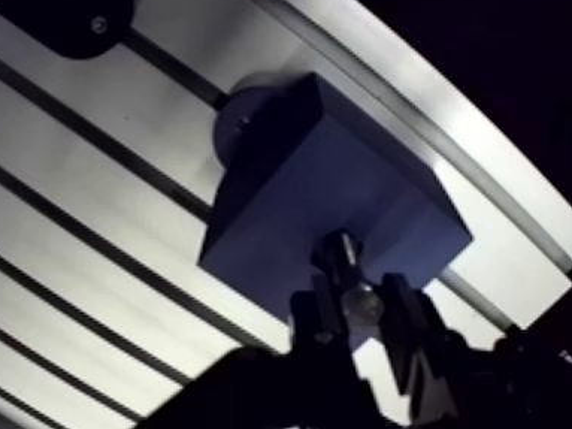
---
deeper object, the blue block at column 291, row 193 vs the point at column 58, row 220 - The point at column 58, row 220.
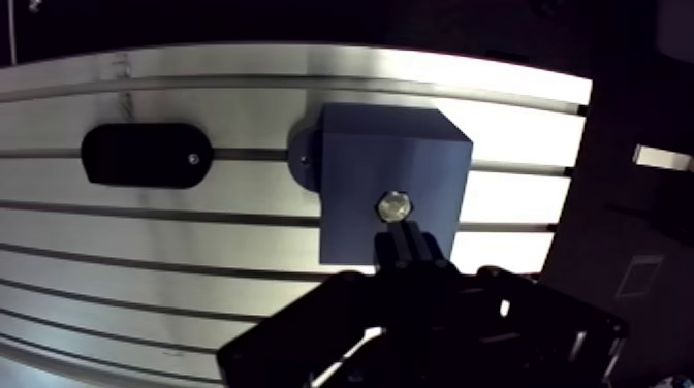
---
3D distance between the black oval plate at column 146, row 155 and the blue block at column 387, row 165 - 17 centimeters.
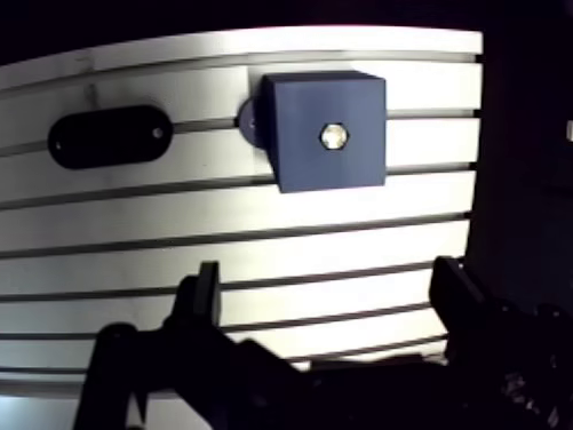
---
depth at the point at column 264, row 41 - 32 centimeters.
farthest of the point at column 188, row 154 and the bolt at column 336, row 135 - The point at column 188, row 154.
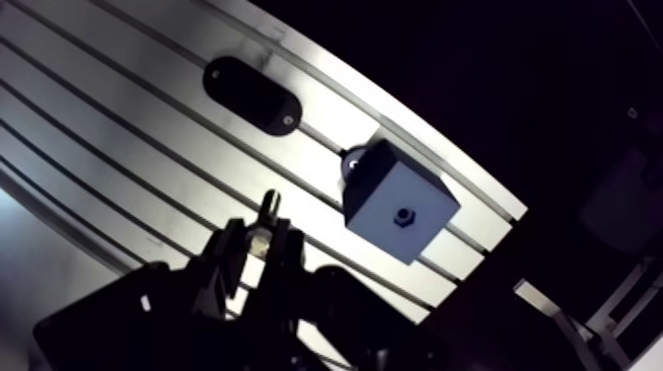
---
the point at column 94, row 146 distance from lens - 37 centimeters.
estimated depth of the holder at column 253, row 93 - 34 centimeters.
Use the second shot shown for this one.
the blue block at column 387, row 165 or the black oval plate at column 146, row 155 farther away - The black oval plate.
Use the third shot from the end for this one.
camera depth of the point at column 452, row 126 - 21 centimeters.
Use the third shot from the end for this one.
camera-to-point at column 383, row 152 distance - 19 centimeters.
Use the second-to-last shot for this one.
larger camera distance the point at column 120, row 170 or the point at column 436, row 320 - The point at column 436, row 320.
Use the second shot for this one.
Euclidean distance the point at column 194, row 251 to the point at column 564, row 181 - 30 centimeters.
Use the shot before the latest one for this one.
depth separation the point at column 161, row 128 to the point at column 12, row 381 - 9 centimeters.
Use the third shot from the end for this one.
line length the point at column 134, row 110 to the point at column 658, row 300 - 228 centimeters.
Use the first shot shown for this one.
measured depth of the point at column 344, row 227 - 20 centimeters.
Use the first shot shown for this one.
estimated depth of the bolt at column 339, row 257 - 19 centimeters.
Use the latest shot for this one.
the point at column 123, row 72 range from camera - 34 centimeters.
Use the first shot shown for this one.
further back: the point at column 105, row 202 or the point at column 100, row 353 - The point at column 100, row 353.
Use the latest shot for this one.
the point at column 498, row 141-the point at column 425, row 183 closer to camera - The point at column 425, row 183.
